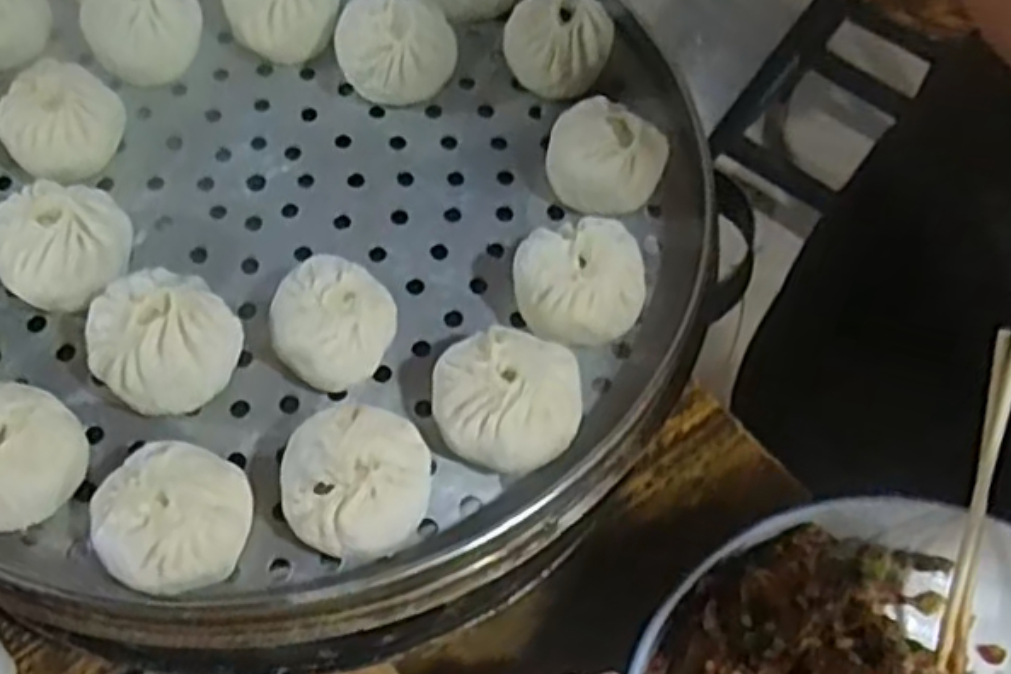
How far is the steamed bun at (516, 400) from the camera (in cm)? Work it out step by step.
Edge pixels: (430, 402), (583, 403)
Actual size: about 7.3 cm
Size in pixels = sqrt((583 - 430)^2 + (403 - 402)^2) = 153 px
Focal length: about 950 px
Depth = focal length * actual size / size in pixels = 950 * 7.3 / 153 = 45.3 cm
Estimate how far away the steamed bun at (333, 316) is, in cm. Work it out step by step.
Edge pixels: (333, 254), (333, 394)
Actual size: about 6.9 cm
Size in pixels = 394 - 254 = 140 px
Depth = focal length * actual size / size in pixels = 950 * 6.9 / 140 = 46.8 cm
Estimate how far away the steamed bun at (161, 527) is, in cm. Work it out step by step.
Edge pixels: (88, 517), (253, 517)
Actual size: about 7.3 cm
Size in pixels = 253 - 88 = 165 px
Depth = focal length * actual size / size in pixels = 950 * 7.3 / 165 = 42.0 cm
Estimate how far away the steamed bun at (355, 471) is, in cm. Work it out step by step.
Edge pixels: (355, 403), (355, 560)
Actual size: about 7.1 cm
Size in pixels = 560 - 403 = 157 px
Depth = focal length * actual size / size in pixels = 950 * 7.1 / 157 = 43.0 cm
